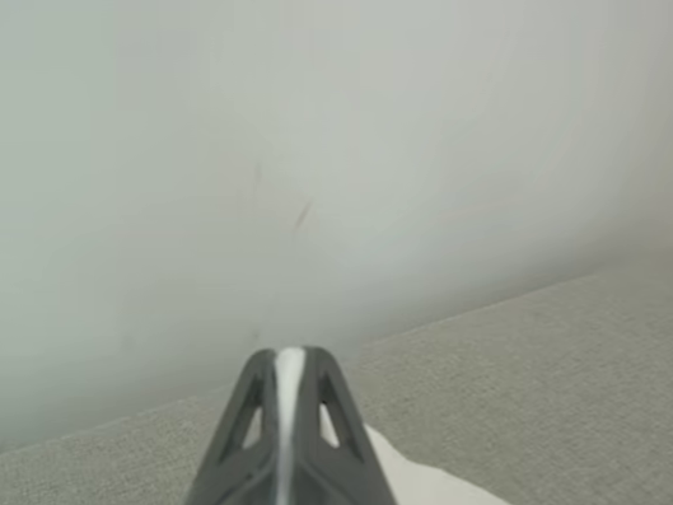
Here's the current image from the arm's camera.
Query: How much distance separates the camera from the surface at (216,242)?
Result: The depth is 38.3 centimeters.
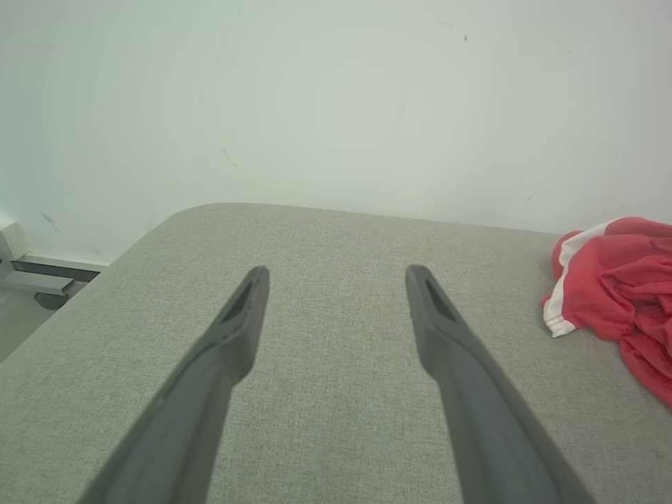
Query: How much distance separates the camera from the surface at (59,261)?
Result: The depth is 84.2 centimeters.
